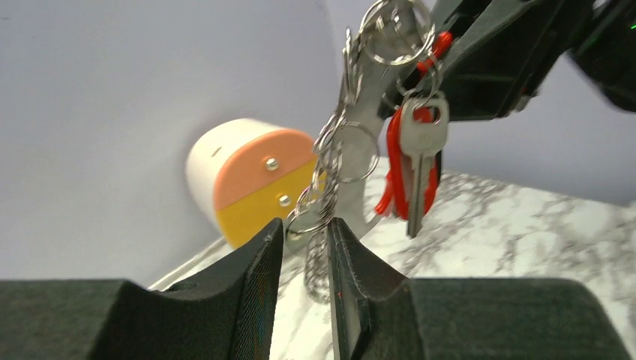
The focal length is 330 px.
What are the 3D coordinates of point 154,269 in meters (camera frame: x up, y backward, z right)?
(-0.175, -0.661, -0.341)

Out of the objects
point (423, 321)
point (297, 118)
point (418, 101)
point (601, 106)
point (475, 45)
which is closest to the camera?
point (423, 321)

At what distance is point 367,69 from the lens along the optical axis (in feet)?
0.392

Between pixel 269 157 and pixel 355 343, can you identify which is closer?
pixel 355 343

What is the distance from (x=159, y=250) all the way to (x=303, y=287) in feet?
1.027

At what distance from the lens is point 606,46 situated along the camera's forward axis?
217mm

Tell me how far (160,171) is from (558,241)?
718mm

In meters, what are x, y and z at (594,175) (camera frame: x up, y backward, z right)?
(0.017, -0.616, 0.524)

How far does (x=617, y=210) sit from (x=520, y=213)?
152mm

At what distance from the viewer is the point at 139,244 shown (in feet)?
2.052

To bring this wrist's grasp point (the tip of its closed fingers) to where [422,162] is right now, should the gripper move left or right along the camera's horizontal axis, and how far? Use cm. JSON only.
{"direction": "right", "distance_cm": 4.5}

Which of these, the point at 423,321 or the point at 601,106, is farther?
the point at 601,106

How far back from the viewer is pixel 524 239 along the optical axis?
555mm

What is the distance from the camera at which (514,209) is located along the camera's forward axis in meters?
0.620

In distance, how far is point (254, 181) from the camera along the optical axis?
0.534m

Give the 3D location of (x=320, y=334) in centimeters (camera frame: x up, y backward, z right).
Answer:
(-22.7, -49.0, 0.0)

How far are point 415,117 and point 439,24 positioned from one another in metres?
0.073

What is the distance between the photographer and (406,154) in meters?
0.117

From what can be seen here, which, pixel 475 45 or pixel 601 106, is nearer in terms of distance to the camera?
pixel 475 45

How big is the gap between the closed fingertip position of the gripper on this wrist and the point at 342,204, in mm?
24

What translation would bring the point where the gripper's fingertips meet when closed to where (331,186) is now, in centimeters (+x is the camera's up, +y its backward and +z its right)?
(1.7, -0.2, 1.2)

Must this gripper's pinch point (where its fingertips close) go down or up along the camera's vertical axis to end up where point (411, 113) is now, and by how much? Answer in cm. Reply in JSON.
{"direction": "up", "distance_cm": 4.4}

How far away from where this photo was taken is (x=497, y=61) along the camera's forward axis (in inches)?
6.63

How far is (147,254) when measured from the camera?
64.2 cm

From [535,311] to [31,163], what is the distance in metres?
0.636

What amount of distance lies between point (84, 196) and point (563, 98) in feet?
2.823

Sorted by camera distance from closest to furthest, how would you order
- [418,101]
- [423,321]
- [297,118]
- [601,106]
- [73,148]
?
[423,321], [418,101], [73,148], [601,106], [297,118]
